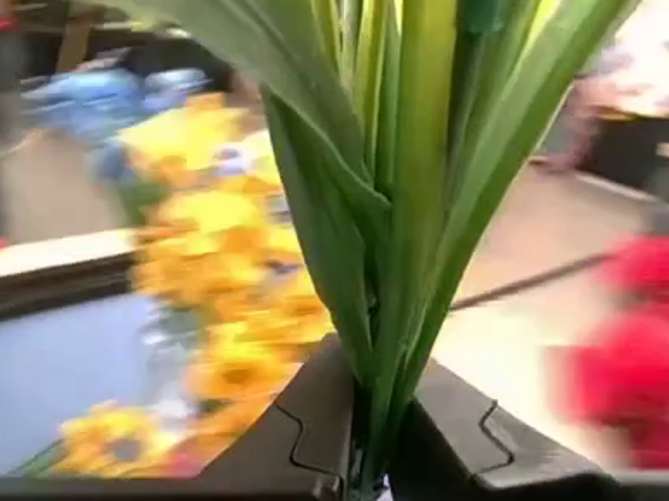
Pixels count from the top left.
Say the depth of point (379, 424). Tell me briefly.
3.4 inches or so.

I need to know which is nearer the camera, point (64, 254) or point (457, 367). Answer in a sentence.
Point (64, 254) is closer.

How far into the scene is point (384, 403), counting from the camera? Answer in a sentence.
Point (384, 403) sits about 3.4 inches away.

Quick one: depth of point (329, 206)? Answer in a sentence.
The depth is 3.1 inches.

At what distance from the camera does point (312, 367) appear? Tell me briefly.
3.4 inches.

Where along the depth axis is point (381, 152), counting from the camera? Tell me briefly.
Roughly 3.0 inches from the viewpoint.

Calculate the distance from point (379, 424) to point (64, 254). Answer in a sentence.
It's about 30.4 inches.

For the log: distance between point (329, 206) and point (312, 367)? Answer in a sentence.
That's roughly 1.0 inches.

